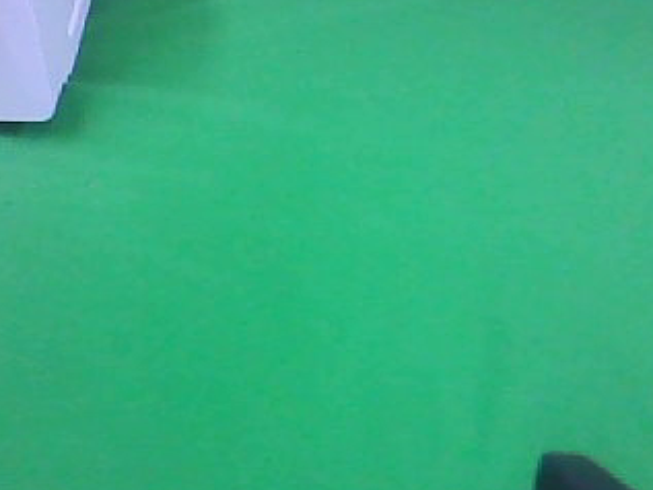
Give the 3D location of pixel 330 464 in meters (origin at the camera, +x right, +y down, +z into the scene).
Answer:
(0.001, 0.088, 0.414)

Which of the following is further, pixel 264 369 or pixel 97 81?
pixel 97 81

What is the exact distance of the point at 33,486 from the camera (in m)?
0.400

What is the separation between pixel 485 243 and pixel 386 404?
106mm

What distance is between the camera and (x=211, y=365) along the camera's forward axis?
0.443 m

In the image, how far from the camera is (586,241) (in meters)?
0.503

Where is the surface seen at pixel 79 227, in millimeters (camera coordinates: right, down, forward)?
(-120, -9, 491)

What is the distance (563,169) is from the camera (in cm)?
53.6

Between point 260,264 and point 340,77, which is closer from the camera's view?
point 260,264

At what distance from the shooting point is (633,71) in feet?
1.944

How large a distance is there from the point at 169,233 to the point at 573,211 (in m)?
0.198

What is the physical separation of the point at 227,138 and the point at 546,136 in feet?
0.550

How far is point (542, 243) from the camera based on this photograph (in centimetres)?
50.0

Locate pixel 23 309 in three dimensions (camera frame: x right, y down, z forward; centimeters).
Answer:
(-13.7, 2.9, 45.7)

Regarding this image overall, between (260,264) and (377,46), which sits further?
(377,46)

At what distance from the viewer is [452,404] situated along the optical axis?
0.436 meters

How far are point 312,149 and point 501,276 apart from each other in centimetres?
12.1

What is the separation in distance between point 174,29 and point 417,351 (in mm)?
260

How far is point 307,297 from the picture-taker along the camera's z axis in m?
0.470

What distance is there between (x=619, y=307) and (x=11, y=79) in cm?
30.7

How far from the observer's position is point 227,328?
45.6 centimetres
